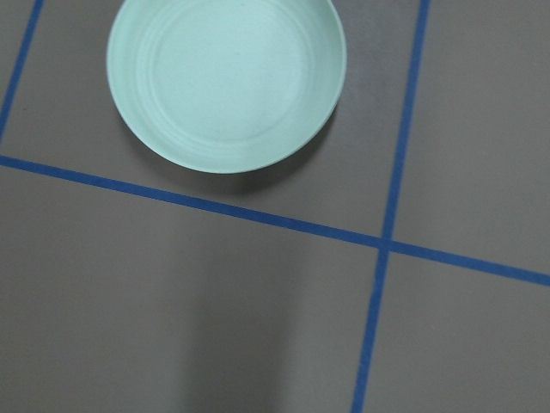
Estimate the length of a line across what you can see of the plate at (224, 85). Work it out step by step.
Real size: about 21.6 cm
Edges: (109, 86), (341, 86)
Apparent size = 341 - 109 = 232 px
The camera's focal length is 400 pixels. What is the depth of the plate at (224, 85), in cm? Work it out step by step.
Distance = focal length * real size / apparent size = 400 * 21.6 / 232 = 37.2 cm
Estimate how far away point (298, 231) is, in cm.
38.2
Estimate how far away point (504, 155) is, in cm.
38.3
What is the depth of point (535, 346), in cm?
36.3
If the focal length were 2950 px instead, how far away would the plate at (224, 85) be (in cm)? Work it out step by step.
Distance = focal length * real size / apparent size = 2950 * 21.6 / 232 = 274.7 cm
